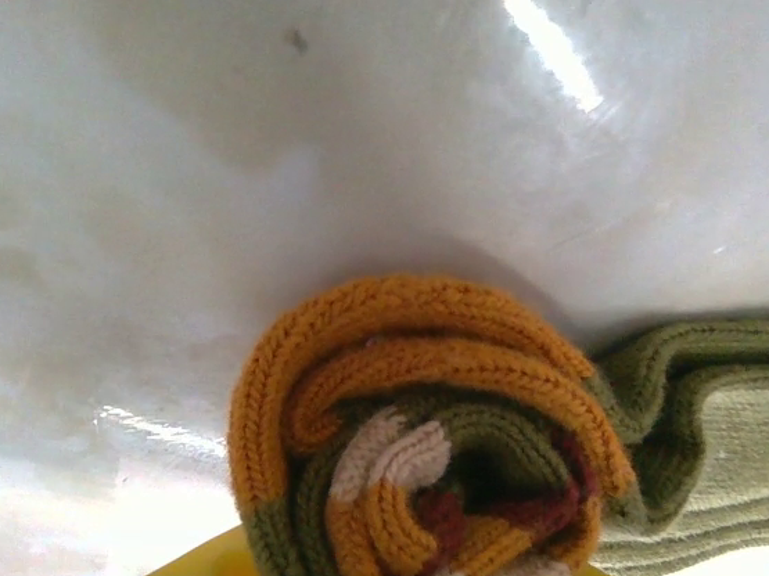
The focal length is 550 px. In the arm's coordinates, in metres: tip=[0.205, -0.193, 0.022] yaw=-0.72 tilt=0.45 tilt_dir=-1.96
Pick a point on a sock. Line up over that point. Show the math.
Sock: pixel (430, 510)
Where the gripper would land: (371, 466)
Error right in the picture ≈ 0.004 m
Error up in the picture ≈ 0.032 m, ignoring height (the point only appears below the landing spot because of the viewpoint)
Picture right, in the arm's axes = (cos(yaw), sin(yaw)) = (cos(-0.72), sin(-0.72)) = (0.752, -0.659)
Picture up, in the arm's axes = (-sin(yaw), cos(yaw)) = (0.659, 0.752)
Move = error right × picture right + error up × picture up = 0.004 × (0.752, -0.659) + 0.032 × (0.659, 0.752) = (0.024, 0.021) m
Target = tip + move = (0.205, -0.193) + (0.024, 0.021) = (0.229, -0.172) m
Length of the move = √(0.024² + 0.021²) = 0.032 m
Lined up before the move (within 0.02 m)? 0.032 ≥ 0.02, so no
